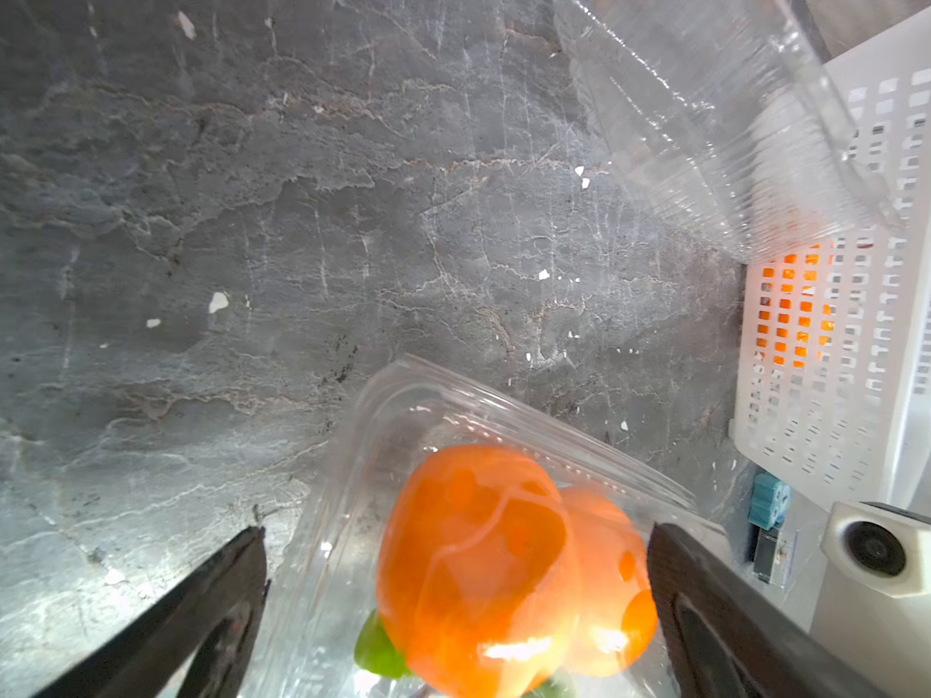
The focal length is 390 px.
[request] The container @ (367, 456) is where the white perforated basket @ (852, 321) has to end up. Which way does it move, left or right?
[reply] Left
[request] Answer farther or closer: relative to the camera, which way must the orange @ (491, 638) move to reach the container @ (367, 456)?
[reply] Farther
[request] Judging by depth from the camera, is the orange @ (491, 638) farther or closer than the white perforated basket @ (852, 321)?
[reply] Closer
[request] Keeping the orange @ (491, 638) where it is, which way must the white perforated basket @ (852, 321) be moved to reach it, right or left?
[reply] Left
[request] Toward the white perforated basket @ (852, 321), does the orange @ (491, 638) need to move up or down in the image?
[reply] Up
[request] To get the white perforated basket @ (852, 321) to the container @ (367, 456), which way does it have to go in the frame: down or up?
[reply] Down
